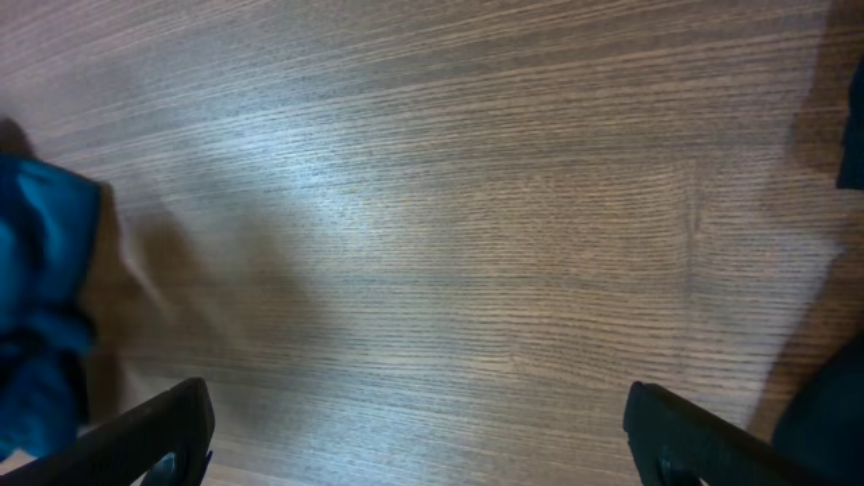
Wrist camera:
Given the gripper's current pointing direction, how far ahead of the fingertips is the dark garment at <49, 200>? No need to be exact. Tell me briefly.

Looks like 203 millimetres.

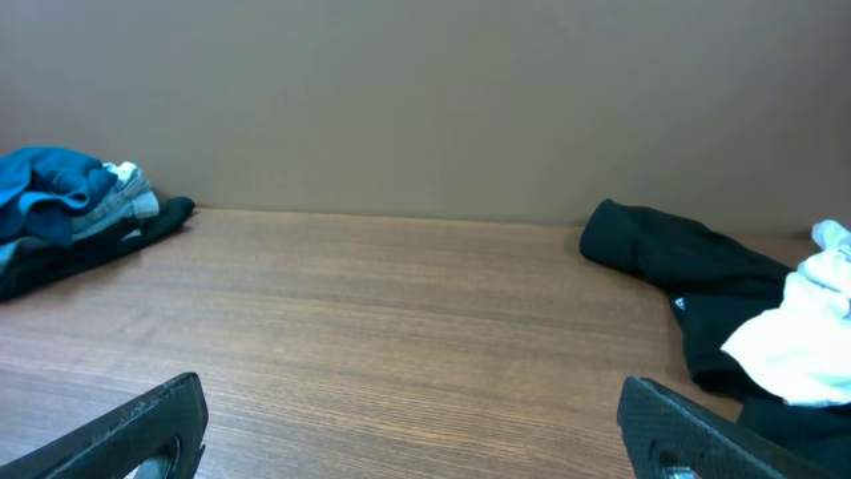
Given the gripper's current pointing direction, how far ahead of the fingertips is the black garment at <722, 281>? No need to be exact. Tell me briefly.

Looks like 274 millimetres.

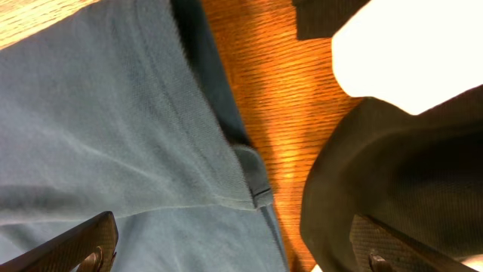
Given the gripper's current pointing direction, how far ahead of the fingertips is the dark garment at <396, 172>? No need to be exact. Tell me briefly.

Looks like 23 millimetres.

